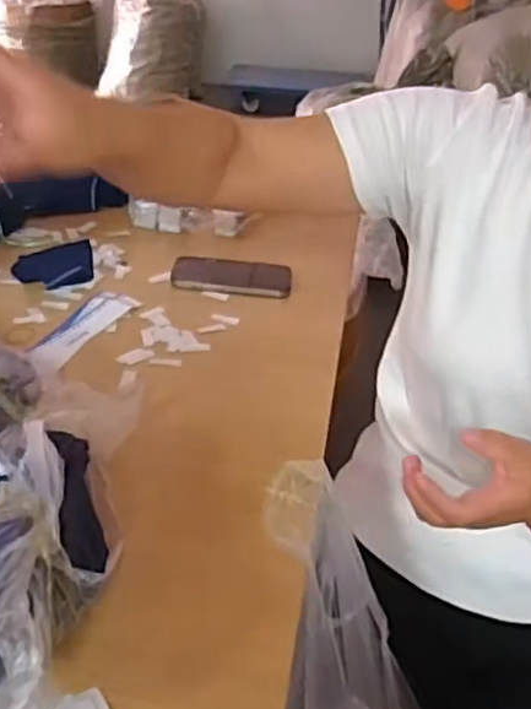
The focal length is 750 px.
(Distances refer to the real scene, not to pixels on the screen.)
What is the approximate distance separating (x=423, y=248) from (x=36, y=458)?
1.270ft

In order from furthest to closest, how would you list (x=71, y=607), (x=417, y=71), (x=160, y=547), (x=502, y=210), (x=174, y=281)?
(x=417, y=71)
(x=174, y=281)
(x=502, y=210)
(x=160, y=547)
(x=71, y=607)

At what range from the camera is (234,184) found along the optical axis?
647mm

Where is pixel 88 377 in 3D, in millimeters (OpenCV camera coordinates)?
(-183, 23, 762)

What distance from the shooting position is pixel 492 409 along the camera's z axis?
0.672 m

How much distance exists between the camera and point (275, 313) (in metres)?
0.898

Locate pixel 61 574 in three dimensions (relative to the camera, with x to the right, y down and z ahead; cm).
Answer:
(-13.2, 14.2, 47.5)

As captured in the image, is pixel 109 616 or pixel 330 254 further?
pixel 330 254

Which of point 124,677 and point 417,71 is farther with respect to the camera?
point 417,71

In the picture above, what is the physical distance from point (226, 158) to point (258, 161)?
28 mm

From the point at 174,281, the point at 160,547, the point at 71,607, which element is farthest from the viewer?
the point at 174,281

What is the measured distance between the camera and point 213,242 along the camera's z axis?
1.043 meters

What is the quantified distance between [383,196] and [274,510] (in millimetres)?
297

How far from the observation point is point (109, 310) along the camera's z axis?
0.865m

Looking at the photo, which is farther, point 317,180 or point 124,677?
point 317,180

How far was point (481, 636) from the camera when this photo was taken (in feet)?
2.452

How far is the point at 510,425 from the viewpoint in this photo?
66.7 centimetres

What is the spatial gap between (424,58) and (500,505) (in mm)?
2054

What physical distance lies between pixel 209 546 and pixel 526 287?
335mm

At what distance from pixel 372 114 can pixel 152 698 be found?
49.6 centimetres

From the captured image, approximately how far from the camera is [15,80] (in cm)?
40.1

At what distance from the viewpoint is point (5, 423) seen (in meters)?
0.557

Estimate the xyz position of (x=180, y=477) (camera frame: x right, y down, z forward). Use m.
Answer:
(-0.074, 0.106, 0.641)
